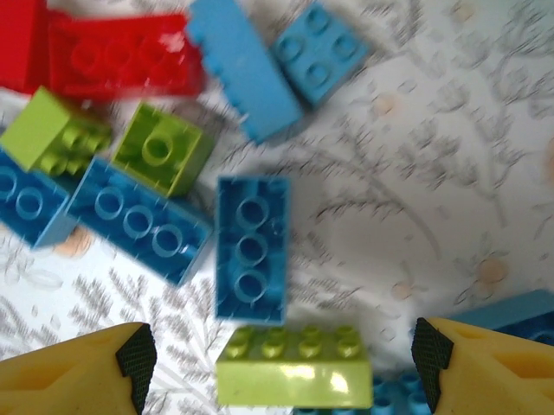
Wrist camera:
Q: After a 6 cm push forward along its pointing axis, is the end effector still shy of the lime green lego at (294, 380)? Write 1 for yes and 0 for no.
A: 0
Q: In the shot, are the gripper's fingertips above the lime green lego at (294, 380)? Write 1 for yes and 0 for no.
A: 1
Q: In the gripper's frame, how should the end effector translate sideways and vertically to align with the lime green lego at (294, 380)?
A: right: 0.5 cm; down: 5.3 cm
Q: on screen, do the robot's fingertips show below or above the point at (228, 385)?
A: above
